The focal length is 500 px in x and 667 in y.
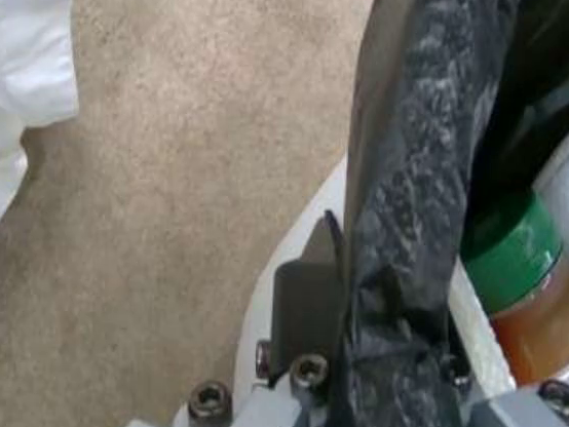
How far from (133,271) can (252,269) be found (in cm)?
10.2

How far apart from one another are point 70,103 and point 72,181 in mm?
123

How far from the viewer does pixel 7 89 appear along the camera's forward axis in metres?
0.288

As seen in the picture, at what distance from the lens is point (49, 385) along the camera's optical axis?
371 mm

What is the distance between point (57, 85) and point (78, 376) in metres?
0.167

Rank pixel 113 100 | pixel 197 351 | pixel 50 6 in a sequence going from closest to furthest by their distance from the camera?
pixel 50 6 < pixel 197 351 < pixel 113 100

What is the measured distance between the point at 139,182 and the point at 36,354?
13.9 centimetres

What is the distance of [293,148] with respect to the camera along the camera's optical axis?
0.519 m

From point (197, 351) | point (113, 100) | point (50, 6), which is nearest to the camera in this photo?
point (50, 6)

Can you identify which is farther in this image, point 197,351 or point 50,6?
point 197,351

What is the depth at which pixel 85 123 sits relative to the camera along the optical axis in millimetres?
464

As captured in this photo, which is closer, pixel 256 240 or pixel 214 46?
pixel 256 240

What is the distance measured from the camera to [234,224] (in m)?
0.466

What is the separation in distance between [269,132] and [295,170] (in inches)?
1.59

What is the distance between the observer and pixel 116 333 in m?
0.399

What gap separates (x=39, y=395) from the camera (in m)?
0.367

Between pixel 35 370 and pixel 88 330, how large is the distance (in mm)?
43

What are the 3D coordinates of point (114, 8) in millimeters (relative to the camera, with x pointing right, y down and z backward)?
(-171, -154, -522)

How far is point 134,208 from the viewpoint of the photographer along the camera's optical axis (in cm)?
44.5

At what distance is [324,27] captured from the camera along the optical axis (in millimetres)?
600

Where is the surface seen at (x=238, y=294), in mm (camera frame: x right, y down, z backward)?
(-40, 53, -441)

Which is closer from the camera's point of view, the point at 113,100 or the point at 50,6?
the point at 50,6

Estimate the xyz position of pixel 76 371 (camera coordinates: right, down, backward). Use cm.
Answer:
(-15.7, 9.0, -38.0)
